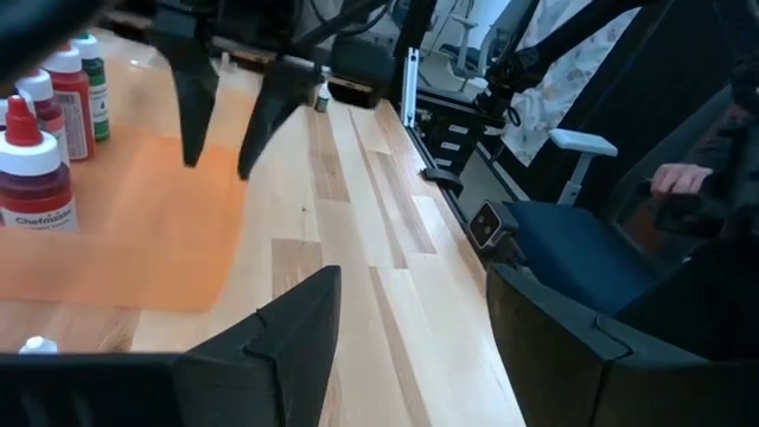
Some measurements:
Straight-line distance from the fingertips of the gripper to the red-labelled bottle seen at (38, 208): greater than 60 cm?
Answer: Nope.
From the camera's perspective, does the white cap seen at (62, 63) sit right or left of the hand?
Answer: Left.
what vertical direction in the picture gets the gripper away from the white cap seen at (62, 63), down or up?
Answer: Down.
